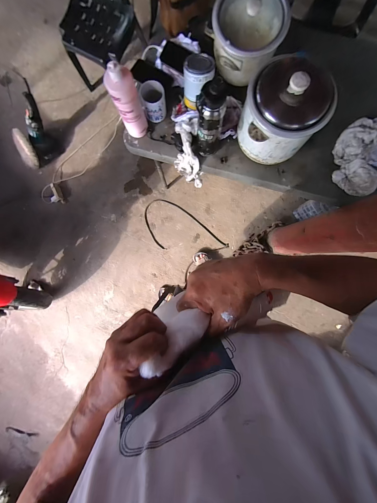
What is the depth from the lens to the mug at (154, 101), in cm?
73.0
